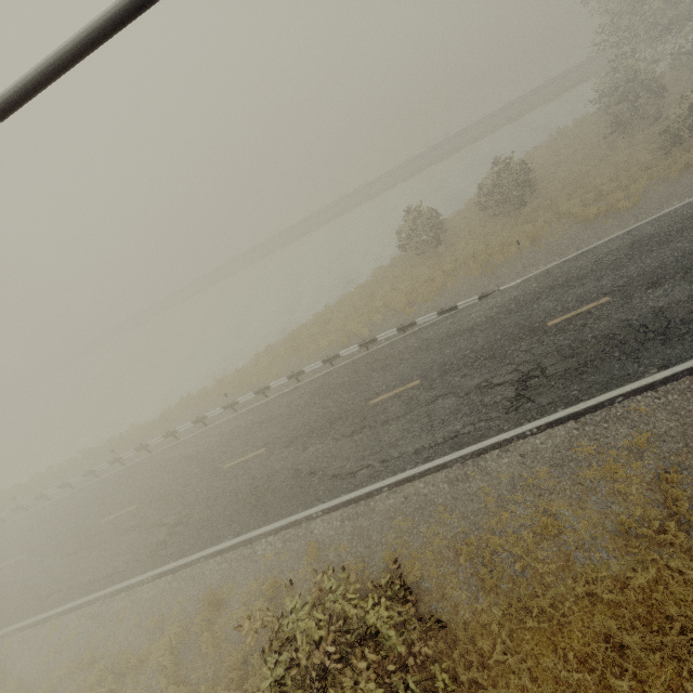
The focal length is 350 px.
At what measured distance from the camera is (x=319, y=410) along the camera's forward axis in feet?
50.8

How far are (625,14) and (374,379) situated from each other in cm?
2834

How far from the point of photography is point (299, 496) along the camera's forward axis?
496 inches

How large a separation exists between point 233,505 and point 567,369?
519 inches

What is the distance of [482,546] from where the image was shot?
8.91 metres

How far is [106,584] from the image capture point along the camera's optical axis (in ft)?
45.7

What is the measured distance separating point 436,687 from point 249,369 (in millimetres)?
17431

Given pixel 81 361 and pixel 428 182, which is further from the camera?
pixel 81 361

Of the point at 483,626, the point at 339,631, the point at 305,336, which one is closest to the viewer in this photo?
the point at 339,631

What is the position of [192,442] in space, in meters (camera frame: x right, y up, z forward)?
(-8.33, -5.17, 18.70)

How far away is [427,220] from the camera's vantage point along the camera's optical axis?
841 inches

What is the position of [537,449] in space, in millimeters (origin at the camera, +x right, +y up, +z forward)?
(5533, -2994, 10031)

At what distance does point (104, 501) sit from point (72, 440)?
15.3 metres

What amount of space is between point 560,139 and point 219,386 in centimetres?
3042

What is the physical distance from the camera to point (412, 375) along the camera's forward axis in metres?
14.4

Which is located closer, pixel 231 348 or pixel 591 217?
pixel 591 217

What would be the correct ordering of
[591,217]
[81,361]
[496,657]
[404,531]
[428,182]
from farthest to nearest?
[81,361] > [428,182] > [591,217] > [404,531] > [496,657]

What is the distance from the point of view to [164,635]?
441 inches

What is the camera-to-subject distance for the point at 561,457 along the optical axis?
31.4 feet

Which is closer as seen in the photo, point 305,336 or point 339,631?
point 339,631
